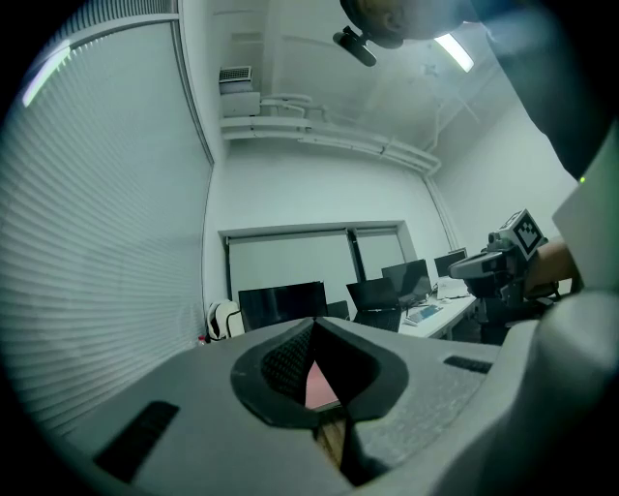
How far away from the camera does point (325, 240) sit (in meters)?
1.592

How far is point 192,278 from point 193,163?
778 millimetres

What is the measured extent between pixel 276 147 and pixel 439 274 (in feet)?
8.356

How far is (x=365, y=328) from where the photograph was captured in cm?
8.4

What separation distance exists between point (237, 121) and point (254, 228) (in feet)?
3.752

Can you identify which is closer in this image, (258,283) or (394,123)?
(258,283)

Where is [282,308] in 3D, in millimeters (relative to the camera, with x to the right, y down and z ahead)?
(-199, 439, 981)

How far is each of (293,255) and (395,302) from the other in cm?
99.6

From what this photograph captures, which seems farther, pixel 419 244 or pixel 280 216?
pixel 419 244

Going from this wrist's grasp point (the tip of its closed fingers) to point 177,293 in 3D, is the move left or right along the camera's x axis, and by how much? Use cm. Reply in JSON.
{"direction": "left", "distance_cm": 67.2}

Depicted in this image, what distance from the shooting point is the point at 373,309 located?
0.985m

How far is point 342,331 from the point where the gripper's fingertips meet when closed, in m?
0.030

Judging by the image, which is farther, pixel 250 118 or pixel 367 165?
pixel 367 165

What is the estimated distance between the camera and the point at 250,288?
4.225 feet

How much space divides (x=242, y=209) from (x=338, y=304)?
1269 mm

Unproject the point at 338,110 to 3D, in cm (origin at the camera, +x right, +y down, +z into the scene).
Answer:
(40.4, -203.8, 171.2)

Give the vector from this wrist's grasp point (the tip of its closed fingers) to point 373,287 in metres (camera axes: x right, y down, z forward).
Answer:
(0.420, 0.224, 0.826)

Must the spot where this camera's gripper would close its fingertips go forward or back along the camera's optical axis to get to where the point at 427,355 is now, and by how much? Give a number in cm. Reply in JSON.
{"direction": "back", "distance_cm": 6.7}

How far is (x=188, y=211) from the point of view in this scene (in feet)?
2.422

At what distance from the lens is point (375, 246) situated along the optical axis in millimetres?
1781

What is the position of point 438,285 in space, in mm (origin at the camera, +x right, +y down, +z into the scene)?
(1423, 432, 1303)

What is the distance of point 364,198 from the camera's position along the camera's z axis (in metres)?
1.724

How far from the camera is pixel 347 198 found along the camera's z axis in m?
1.661

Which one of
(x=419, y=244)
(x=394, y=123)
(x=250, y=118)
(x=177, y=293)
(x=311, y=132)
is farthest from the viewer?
(x=394, y=123)

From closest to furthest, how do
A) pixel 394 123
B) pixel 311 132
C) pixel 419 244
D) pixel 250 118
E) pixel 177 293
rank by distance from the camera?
pixel 177 293 → pixel 250 118 → pixel 311 132 → pixel 419 244 → pixel 394 123

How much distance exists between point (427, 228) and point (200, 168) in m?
2.840

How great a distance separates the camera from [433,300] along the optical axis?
124.8 centimetres
